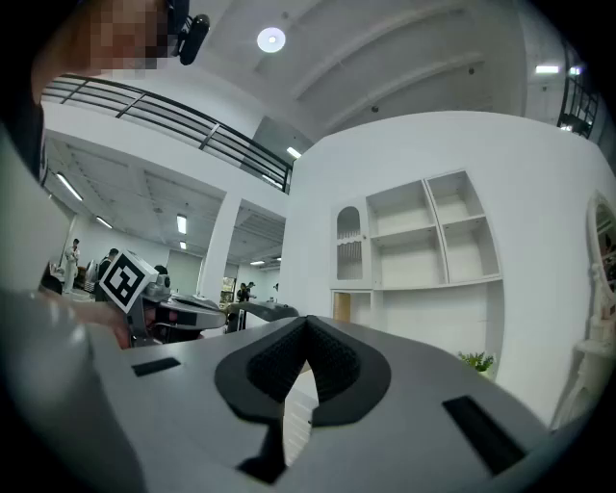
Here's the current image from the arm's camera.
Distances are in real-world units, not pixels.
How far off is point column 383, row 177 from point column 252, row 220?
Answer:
around 247cm
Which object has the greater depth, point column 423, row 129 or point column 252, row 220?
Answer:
point column 252, row 220
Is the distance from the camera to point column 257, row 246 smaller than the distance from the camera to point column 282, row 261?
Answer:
no
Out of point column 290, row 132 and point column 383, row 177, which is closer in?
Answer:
point column 383, row 177
